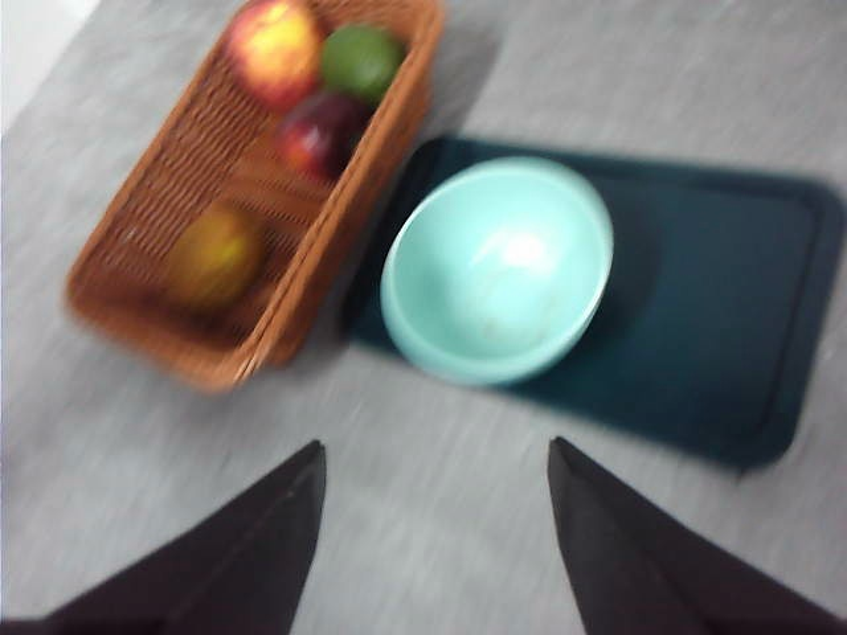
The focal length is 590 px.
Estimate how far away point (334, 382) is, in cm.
38.8
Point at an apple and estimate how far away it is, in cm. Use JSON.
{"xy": [275, 46], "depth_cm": 43.6}
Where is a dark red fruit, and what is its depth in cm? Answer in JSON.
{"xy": [320, 132], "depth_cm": 39.4}
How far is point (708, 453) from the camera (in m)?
0.291
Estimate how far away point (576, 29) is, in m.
0.435
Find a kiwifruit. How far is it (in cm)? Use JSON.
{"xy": [212, 255], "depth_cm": 40.1}
